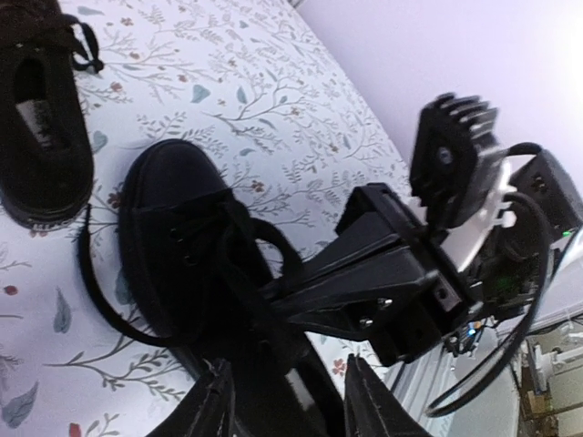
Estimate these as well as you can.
Q1. Would it be wrong to say the gripper is to the left of the shoe at (37, 179) in the wrist camera image?
A1. Yes.

Q2. If the camera were rotated 180 degrees about its viewing axis, would the shoe at (37, 179) appear to the left of the gripper?
A2. No.

